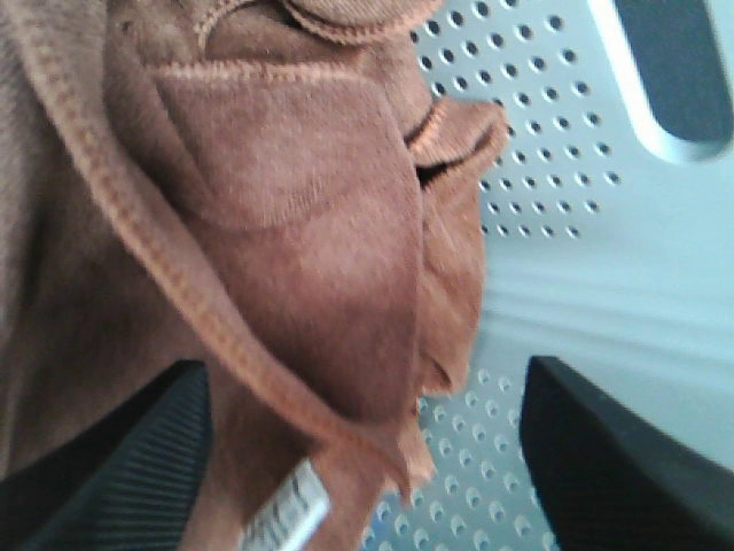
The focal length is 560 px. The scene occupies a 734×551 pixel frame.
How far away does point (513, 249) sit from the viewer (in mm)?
226

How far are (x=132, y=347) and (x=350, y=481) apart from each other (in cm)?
7.5

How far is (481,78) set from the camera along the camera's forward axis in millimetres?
184

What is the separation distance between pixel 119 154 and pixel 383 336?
9.0 centimetres

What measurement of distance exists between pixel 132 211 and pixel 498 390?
0.15 meters

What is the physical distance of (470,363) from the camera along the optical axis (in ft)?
0.75

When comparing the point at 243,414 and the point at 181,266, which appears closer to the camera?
the point at 181,266

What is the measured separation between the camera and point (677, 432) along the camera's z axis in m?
0.17

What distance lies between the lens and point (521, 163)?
0.649ft

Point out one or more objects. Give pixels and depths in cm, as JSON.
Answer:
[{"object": "stitched hem", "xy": [159, 263], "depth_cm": 11.6}, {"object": "towel", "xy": [286, 217], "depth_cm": 16.0}, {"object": "white tag", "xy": [283, 512], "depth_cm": 14.4}]

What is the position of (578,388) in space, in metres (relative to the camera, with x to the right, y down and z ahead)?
(0.038, 0.025, 0.101)

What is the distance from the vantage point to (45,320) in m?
0.12

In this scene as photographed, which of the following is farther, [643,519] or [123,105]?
[123,105]

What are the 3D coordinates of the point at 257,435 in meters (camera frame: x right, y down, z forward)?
(-0.029, 0.051, 0.155)

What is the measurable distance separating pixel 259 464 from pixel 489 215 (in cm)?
12.7

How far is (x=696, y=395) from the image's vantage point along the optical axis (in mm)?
172

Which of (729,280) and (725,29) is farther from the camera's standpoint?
(729,280)

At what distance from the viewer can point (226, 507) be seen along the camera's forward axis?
152 mm
